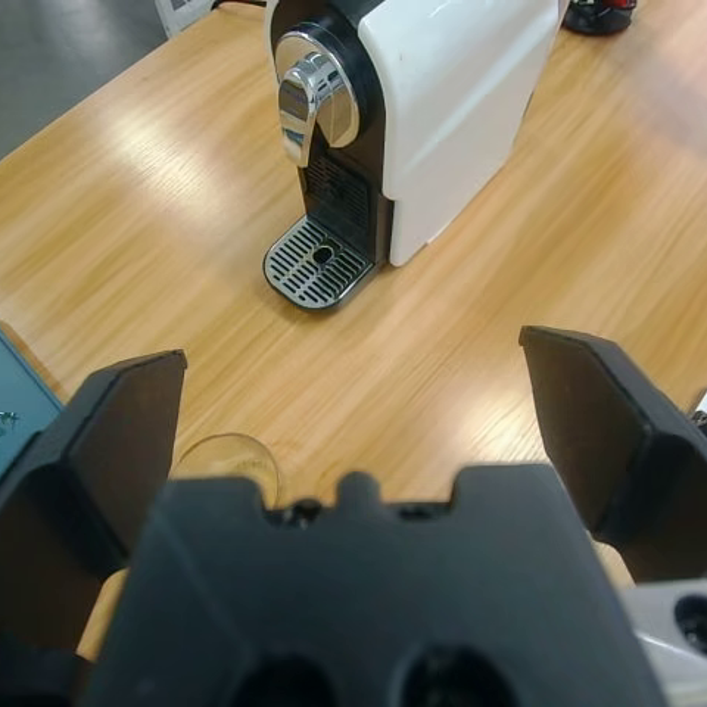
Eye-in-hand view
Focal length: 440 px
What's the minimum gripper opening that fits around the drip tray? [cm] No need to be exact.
8cm
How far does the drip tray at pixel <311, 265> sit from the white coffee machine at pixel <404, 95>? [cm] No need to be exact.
17cm
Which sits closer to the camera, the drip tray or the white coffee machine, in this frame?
the white coffee machine
